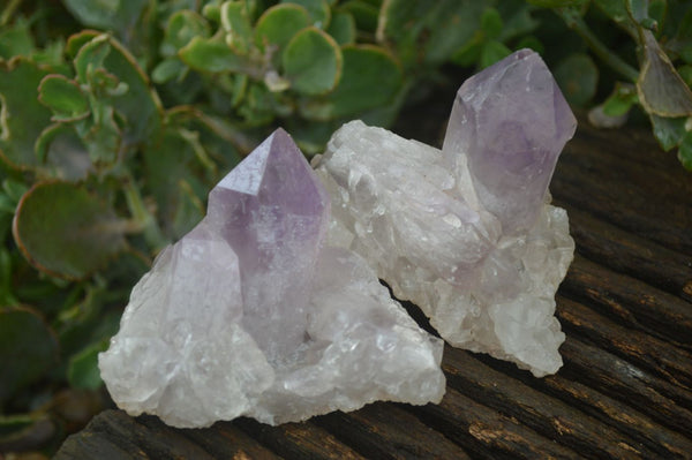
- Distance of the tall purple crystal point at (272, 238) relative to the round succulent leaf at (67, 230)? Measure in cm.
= 13.4
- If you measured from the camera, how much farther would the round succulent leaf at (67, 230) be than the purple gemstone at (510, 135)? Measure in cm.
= 8.9
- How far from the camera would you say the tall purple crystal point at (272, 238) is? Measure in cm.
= 34.8
